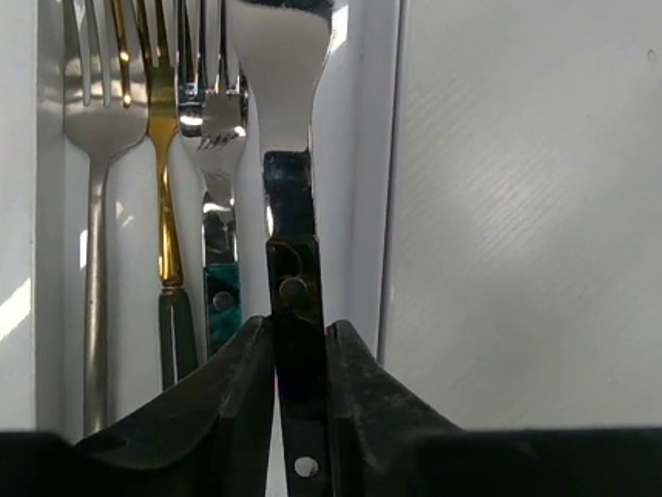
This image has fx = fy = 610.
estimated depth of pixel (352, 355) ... 11.2 centimetres
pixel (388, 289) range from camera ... 22.9 centimetres
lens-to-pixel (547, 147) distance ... 23.6 centimetres
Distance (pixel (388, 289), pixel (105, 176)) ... 10.8 centimetres
